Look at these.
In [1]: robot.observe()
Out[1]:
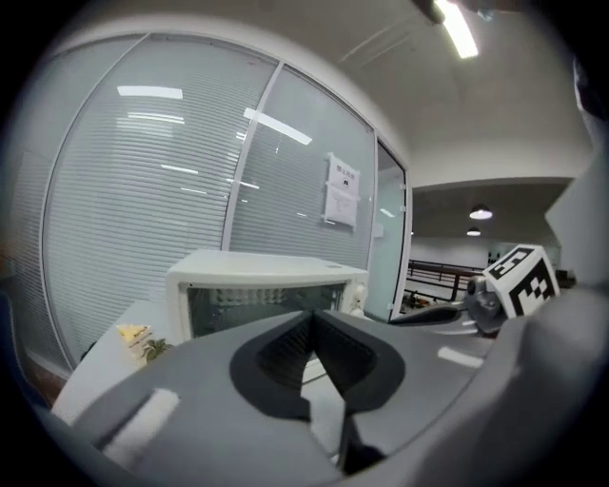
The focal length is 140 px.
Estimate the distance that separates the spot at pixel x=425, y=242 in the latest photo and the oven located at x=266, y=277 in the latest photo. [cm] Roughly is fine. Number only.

299

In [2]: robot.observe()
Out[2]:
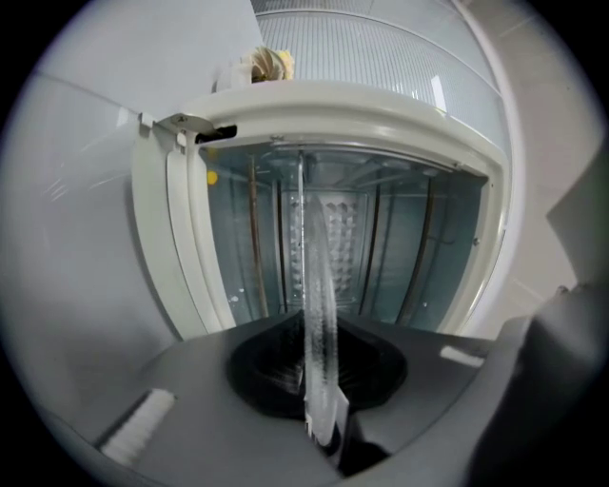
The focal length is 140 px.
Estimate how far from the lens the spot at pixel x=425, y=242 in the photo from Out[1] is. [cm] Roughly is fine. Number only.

219

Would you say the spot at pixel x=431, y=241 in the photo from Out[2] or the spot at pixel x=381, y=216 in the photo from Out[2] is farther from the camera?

spot at pixel x=381, y=216 in the photo from Out[2]

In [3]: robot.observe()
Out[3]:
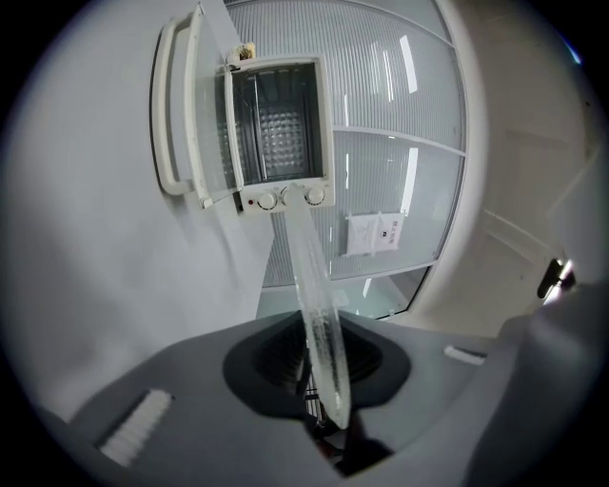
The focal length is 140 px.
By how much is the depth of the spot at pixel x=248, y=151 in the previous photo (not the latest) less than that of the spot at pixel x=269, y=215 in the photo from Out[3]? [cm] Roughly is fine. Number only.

72

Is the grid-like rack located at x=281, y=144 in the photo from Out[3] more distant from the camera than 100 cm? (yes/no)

No

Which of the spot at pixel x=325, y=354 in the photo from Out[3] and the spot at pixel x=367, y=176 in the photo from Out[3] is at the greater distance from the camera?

spot at pixel x=367, y=176 in the photo from Out[3]

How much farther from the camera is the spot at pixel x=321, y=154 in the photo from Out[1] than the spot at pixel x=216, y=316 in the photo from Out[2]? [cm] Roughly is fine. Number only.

75

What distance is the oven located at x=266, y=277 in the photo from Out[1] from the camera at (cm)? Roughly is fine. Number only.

21

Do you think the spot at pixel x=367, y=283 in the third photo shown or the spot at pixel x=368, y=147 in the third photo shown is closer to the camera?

spot at pixel x=368, y=147 in the third photo shown

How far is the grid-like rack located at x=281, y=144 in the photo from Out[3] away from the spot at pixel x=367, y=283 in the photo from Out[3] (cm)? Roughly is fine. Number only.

215

